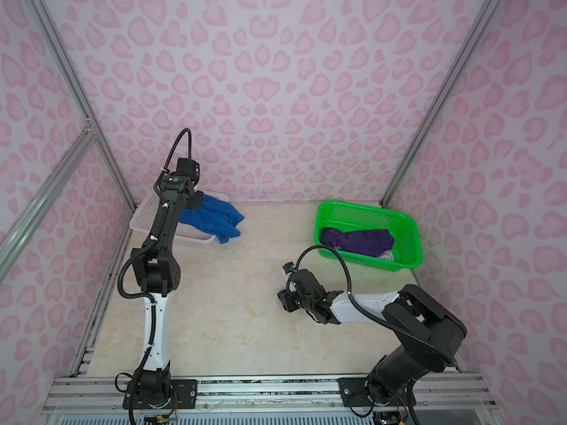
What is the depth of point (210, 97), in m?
0.904
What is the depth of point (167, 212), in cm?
66.6
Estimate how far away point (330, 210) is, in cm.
109.8
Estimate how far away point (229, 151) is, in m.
1.060
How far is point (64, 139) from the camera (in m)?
0.830
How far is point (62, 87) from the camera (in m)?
0.814
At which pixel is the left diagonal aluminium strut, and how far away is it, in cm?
(83, 140), 88.1 cm
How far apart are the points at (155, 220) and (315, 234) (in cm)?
60.0
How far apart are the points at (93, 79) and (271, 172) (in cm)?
71.2
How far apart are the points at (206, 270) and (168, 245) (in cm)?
40.8
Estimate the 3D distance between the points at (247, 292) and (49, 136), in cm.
78.4
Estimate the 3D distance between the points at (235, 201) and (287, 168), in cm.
28.4
